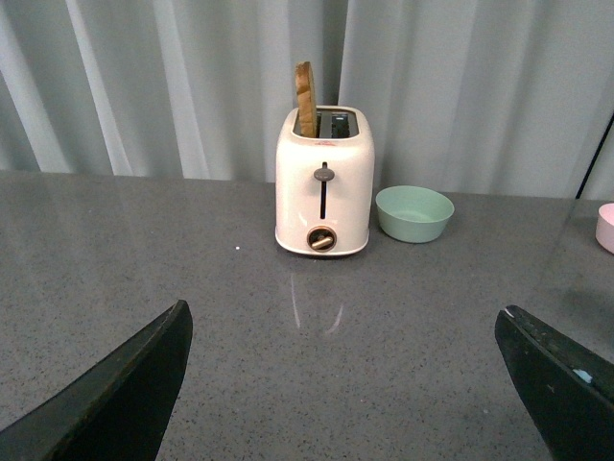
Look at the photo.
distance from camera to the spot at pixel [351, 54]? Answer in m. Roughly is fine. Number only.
0.60

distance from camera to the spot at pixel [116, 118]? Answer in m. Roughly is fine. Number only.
0.70

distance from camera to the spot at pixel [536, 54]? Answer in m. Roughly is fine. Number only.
0.62

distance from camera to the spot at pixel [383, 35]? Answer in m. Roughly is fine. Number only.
0.61

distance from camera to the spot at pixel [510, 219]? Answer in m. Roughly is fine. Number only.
0.66

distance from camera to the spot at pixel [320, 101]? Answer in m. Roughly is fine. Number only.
0.67

